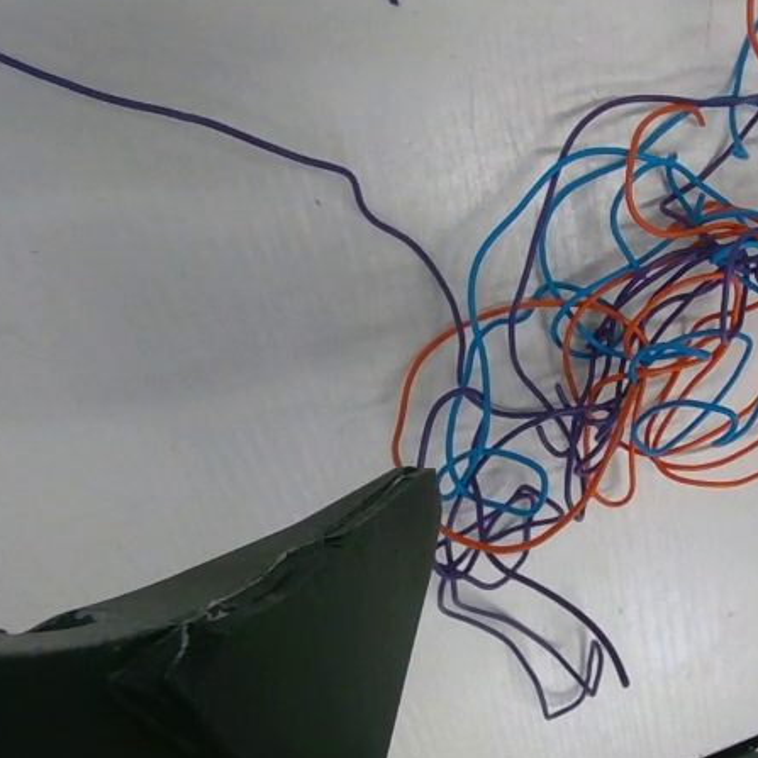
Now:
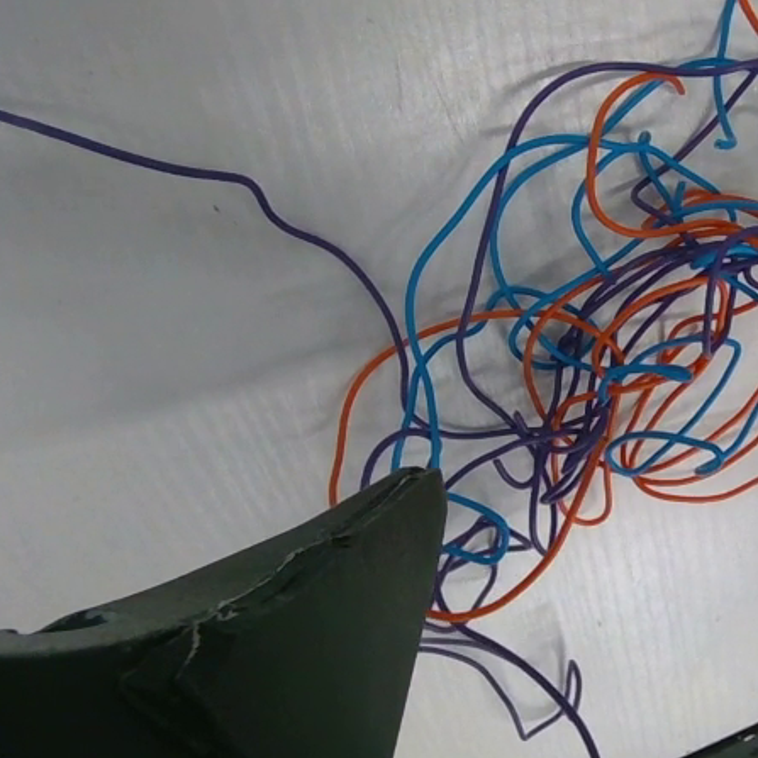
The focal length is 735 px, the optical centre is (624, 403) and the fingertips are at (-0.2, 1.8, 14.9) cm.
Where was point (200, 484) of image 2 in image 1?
[277, 447]
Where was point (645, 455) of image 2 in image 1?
[671, 432]
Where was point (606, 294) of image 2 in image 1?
[636, 287]
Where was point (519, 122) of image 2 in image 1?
[567, 143]
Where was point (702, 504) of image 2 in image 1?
[718, 489]
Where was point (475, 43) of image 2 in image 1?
[534, 77]
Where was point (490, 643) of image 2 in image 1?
[518, 621]
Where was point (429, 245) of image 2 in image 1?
[487, 240]
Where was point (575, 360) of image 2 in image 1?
[608, 348]
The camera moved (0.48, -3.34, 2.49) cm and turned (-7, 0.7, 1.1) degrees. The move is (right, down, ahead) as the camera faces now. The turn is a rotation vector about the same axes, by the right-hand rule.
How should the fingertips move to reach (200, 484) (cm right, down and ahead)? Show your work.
In image 1: (277, 447)
Lens distortion: small
Without the rotation = (277, 447) rotated by (7, -0.7, -1.1) degrees = (266, 364)
Shift in y = 364 - 484 = -120 px
Pixels from centre = 364 - 403 = -39 px
Depth = (focal length * move down - pixels from centre * move ahead) / shift = (735 * (-3.34) - (-39) * 2.49) / (-120) = (-2454.9 - (-97.11)) / (-120) = -2357.79 / (-120) = 19.6 cm
Right of the camera = (x - centre x) * depth / focal length = (200 - 624) * 19.6 / 735 = -11.3 cm
Down from the camera = (y - centre y) * depth / focal length = (484 - 403) * 19.6 / 735 = 2.2 cm
From the fingertips = (right, down, depth) - fingertips = (-11.3, 2.2, 19.6) - (-0.2, 1.8, 14.9) = (-11.1, 0.4, 4.7) cm
Is that point where the fingertips would close? no
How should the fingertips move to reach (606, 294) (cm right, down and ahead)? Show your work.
In image 1: (636, 287)
Lens distortion: small
Without the rotation = (636, 287) rotated by (7, -0.7, -1.1) degrees = (624, 193)
Shift in y = 193 - 294 = -101 px
Pixels from centre = 193 - 403 = -210 px
Depth = (focal length * move down - pixels from centre * move ahead) / shift = (735 * (-3.34) - (-210) * 2.49) / (-101) = (-2454.9 - (-522.9)) / (-101) = -1932 / (-101) = 19.1 cm
Right of the camera = (x - centre x) * depth / focal length = (606 - 624) * 19.1 / 735 = -0.5 cm
Down from the camera = (y - centre y) * depth / focal length = (294 - 403) * 19.1 / 735 = -2.8 cm
From the fingertips = (right, down, depth) - fingertips = (-0.5, -2.8, 19.1) - (-0.2, 1.8, 14.9) = (-0.3, -4.6, 4.2) cm
Is that point where the fingertips would close? no
